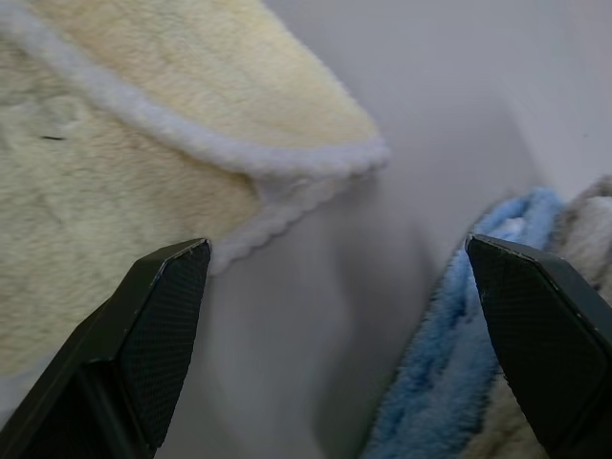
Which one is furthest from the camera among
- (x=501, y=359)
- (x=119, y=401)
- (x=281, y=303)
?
(x=281, y=303)

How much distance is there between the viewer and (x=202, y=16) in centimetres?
11.6

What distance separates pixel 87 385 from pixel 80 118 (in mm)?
65

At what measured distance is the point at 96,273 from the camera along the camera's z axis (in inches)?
3.43

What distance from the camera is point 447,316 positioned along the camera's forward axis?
0.446ft

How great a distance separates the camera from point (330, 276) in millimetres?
132

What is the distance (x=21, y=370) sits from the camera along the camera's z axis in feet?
0.25

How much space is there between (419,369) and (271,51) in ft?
0.39

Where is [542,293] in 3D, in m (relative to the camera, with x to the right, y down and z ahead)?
(0.046, 0.012, 0.071)

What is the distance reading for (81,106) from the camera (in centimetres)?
9.1

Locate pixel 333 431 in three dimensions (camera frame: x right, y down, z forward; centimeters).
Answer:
(1.0, 6.5, 12.0)

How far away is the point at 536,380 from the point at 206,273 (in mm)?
80

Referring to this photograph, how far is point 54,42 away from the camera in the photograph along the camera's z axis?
0.292 feet

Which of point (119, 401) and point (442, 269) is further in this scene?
point (442, 269)

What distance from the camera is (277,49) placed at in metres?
0.13

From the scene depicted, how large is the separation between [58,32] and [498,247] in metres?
0.12

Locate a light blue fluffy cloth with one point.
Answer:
(459,355)

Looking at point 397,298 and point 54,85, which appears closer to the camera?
point 54,85
